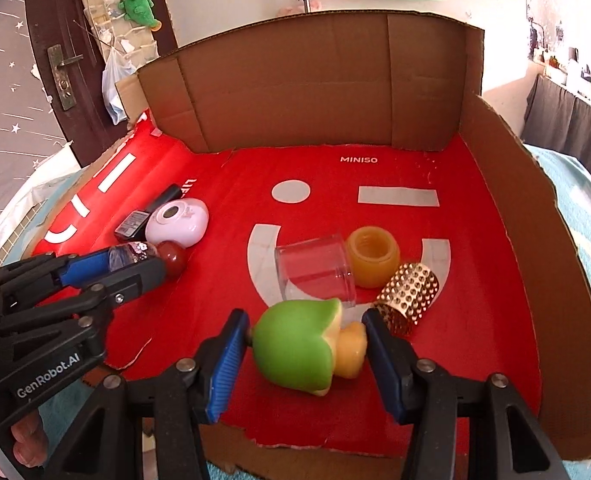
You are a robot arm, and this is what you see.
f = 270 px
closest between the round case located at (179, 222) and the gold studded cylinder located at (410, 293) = gold studded cylinder
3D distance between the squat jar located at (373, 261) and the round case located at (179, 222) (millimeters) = 135
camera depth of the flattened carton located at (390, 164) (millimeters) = 225
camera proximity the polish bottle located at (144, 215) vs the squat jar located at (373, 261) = squat jar
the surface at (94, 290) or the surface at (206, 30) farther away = surface at (206, 30)
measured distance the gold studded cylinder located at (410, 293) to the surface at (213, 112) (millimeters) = 266
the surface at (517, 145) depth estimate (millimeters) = 101
